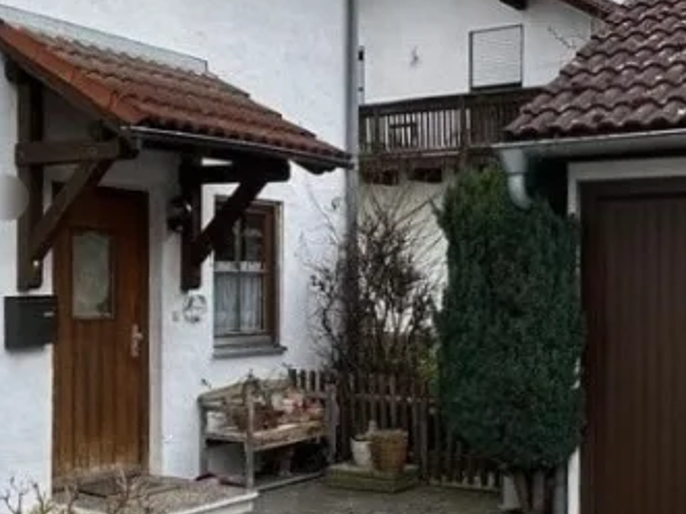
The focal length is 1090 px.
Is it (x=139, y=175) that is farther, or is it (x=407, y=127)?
(x=407, y=127)

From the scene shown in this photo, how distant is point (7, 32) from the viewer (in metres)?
7.43

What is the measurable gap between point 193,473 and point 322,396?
1.32m

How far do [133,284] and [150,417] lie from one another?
1.06m

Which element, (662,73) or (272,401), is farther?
(272,401)

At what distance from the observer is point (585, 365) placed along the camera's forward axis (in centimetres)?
735

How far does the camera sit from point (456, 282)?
7.60 metres

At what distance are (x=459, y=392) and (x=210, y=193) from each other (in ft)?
9.94

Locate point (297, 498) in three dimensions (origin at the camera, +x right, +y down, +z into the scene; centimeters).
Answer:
(-34, 191, 913)

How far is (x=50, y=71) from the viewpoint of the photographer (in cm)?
712

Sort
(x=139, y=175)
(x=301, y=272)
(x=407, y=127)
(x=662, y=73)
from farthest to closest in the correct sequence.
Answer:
(x=407, y=127) > (x=301, y=272) > (x=139, y=175) > (x=662, y=73)

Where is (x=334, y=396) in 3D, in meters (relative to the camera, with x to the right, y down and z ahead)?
(-0.05, 1.23, 9.98)

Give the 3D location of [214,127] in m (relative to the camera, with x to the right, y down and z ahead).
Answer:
(-0.84, -0.87, 7.42)

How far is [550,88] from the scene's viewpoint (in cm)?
763

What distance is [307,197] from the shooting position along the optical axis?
34.5ft

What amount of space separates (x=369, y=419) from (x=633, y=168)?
386cm

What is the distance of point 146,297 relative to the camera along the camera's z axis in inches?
353

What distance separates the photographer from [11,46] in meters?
7.35

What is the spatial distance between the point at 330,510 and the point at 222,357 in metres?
1.74

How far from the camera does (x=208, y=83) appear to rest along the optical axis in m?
8.87

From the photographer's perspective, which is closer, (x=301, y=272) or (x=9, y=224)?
(x=9, y=224)

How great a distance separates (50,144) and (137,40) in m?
1.48

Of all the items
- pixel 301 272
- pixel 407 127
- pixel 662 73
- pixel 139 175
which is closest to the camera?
pixel 662 73
